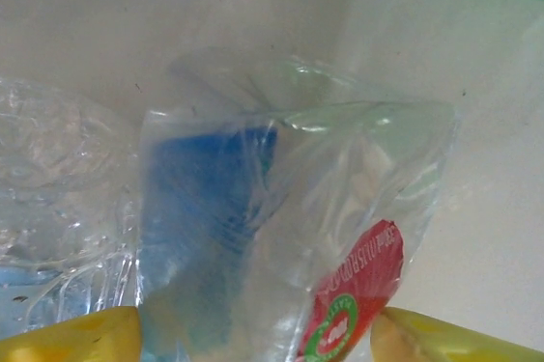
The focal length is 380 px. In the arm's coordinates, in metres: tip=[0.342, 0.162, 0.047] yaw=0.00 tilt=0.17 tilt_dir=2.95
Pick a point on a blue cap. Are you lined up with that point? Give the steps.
Blue cap: pixel (204, 195)
Going straight down, the gripper lands at: (257, 325)
Offset right in the picture ≈ -0.013 m
Offset up in the picture ≈ 0.033 m
Picture right, in the arm's axes = (cos(yaw), sin(yaw)) = (cos(0.00), sin(0.00)) = (1.000, 0.000)
Picture up, in the arm's axes = (-sin(yaw), cos(yaw)) = (0.000, 1.000)
Move = offset right × picture right + offset up × picture up = -0.013 × (1.000, 0.000) + 0.033 × (0.000, 1.000) = (-0.013, 0.033) m
Target = tip + move = (0.342, 0.162) + (-0.013, 0.033) = (0.329, 0.195) m
Distance to move = √((-0.013)² + 0.033²) = 0.035 m
Lined up (within 0.02 m)? 0.035 ≥ 0.02, so no
